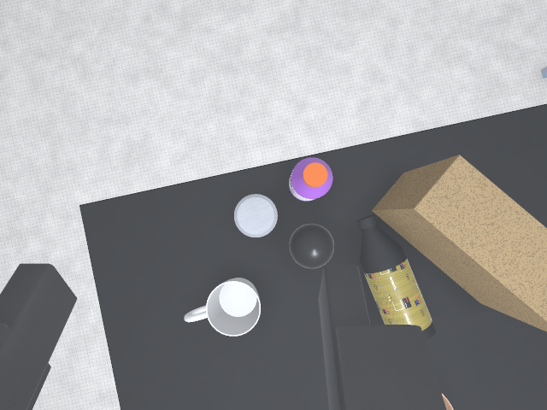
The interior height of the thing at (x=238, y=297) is 2.5 inches.
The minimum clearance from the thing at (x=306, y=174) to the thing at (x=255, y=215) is 1.4 inches.
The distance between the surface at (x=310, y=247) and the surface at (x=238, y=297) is 5.8 inches.
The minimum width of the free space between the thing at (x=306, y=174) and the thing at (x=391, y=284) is 2.6 inches.
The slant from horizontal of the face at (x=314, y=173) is 0°.
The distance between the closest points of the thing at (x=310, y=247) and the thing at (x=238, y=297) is 2.8 inches.
